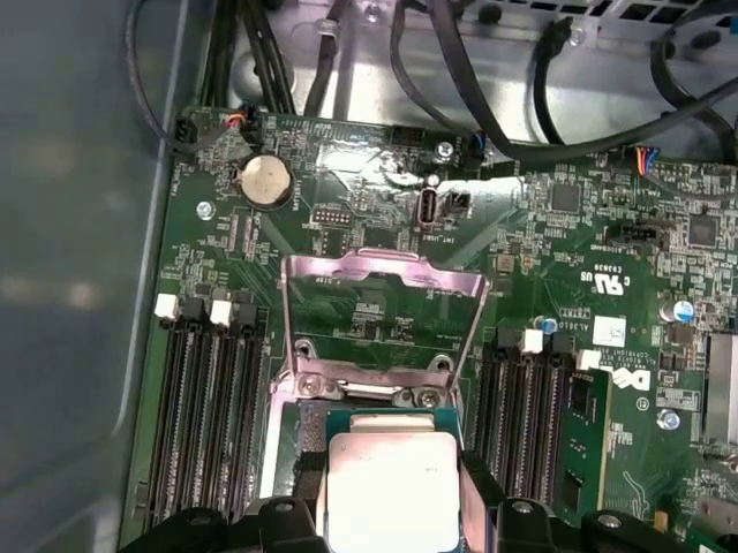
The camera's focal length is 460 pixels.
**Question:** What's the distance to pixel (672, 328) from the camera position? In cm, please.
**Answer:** 18.3 centimetres

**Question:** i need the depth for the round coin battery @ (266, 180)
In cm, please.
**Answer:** 18.1 centimetres

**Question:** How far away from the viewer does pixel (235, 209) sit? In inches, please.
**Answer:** 7.4 inches

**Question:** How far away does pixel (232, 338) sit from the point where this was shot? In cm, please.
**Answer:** 18.0 centimetres

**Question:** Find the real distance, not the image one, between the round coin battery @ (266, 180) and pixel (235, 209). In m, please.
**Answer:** 0.018 metres

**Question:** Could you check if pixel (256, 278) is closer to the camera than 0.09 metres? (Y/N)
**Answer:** N

